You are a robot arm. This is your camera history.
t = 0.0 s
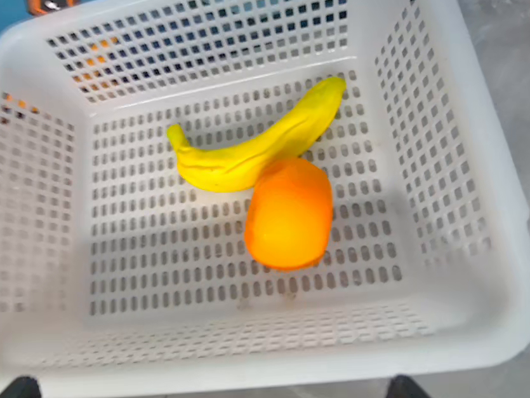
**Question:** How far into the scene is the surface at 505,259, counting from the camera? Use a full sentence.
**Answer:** The camera sees the surface at 505,259 at a depth of 9.4 in.

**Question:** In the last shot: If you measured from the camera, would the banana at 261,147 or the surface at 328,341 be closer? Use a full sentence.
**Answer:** Of the surface at 328,341 and the banana at 261,147, the one nearer the lens is the surface at 328,341.

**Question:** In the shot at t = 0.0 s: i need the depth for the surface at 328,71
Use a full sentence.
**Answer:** The camera is separated from the surface at 328,71 by 15.0 in.

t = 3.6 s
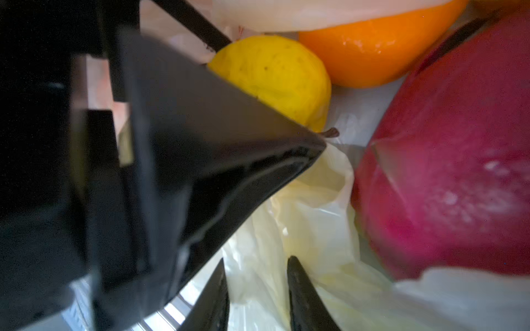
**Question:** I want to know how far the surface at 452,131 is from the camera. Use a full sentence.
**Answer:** The camera is separated from the surface at 452,131 by 2.2 in.

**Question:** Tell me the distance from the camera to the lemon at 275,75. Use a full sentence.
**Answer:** Measured from the camera, the lemon at 275,75 is 3.2 in away.

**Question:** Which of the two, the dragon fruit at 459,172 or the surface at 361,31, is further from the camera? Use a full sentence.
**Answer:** Comparing the dragon fruit at 459,172 with the surface at 361,31, the object at greater depth is the surface at 361,31.

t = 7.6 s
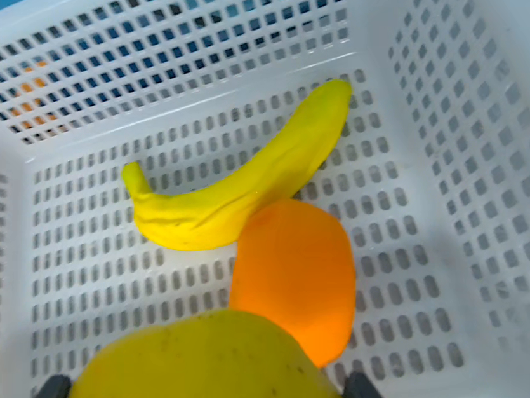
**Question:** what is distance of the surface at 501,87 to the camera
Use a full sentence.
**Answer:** The range from the camera to the surface at 501,87 is 7.2 in.

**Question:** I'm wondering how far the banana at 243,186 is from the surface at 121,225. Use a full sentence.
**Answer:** The distance from the surface at 121,225 to the banana at 243,186 is 3.9 in.

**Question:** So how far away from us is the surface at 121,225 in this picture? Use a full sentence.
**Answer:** The surface at 121,225 appears at a camera distance of 11.3 in.

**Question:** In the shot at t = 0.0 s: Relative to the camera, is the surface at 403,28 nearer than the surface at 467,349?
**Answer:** No

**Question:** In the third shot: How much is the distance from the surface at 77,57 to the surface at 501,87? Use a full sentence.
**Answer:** As the crow flies, the surface at 77,57 to the surface at 501,87 is 9.0 in.

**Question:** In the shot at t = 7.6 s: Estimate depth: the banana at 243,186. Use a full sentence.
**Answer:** Measured from the camera, the banana at 243,186 is 9.6 in away.

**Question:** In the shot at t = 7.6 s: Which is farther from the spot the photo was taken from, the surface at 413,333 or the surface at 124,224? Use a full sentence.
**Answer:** From the camera's viewpoint, the farther of the surface at 413,333 and the surface at 124,224 is the surface at 124,224.

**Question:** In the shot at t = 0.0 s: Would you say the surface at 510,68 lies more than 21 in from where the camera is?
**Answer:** No

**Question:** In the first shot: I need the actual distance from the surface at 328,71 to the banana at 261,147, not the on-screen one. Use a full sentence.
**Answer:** In the real scene, the surface at 328,71 and the banana at 261,147 are separated by 4.0 in, point to point.

